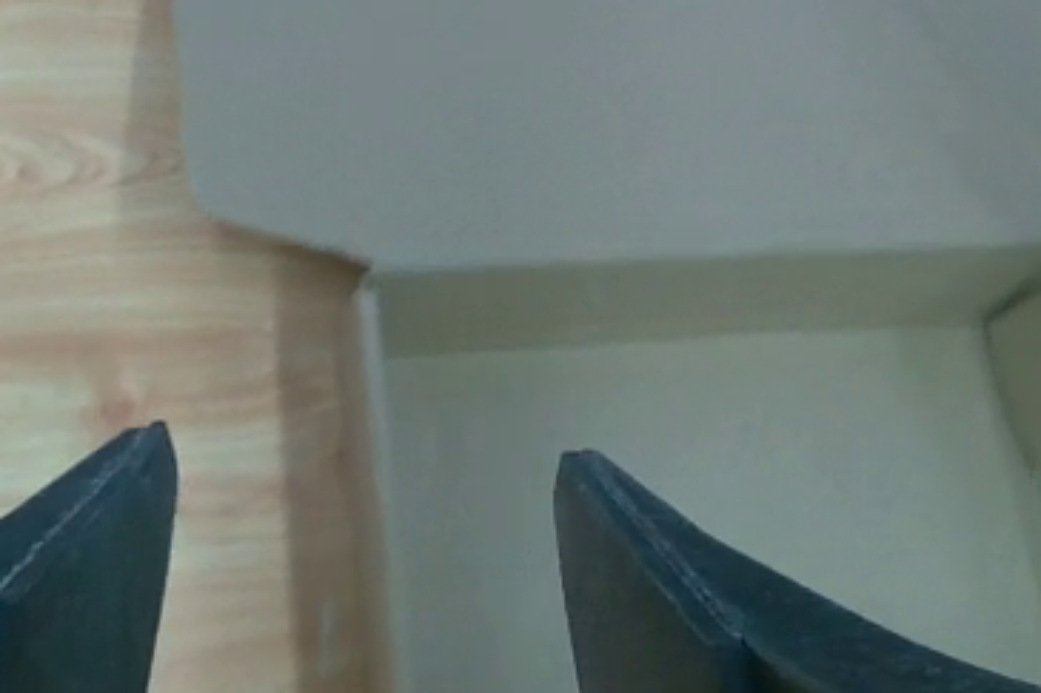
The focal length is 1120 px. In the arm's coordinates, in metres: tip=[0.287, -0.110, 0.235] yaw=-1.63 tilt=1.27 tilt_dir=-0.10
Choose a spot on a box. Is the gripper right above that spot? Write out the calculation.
Box: at (725, 172)
Spot straight below the gripper: (260, 644)
Error right in the picture ≈ 0.144 m
Error up in the picture ≈ 0.155 m
Picture right, in the arm's axes = (cos(yaw), sin(yaw)) = (cos(-1.63), sin(-1.63)) = (-0.059, -0.998)
Picture up, in the arm's axes = (-sin(yaw), cos(yaw)) = (0.998, -0.059)
Move = error right × picture right + error up × picture up = 0.144 × (-0.059, -0.998) + 0.155 × (0.998, -0.059) = (0.146, -0.153) m
Goal = tip + move = (0.287, -0.110) + (0.146, -0.153) = (0.433, -0.263) m
Length of the move = √(0.146² + (-0.153)²) = 0.211 m
Lined up (within 0.02 m)? 0.211 ≥ 0.02, so no
